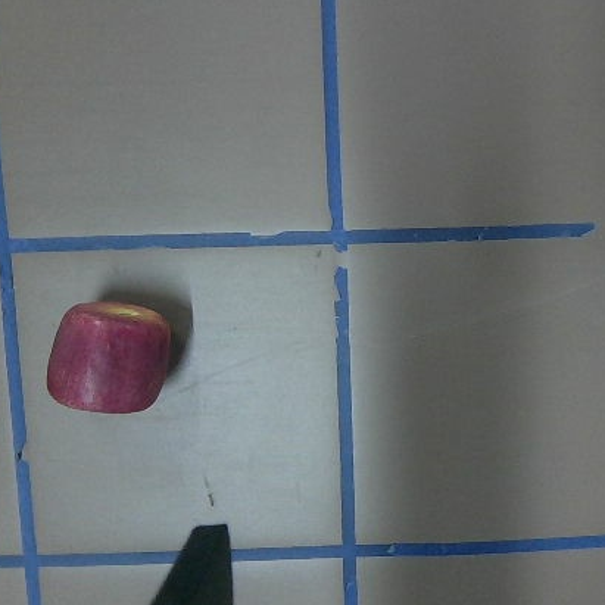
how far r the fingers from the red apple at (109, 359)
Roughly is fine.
13 inches
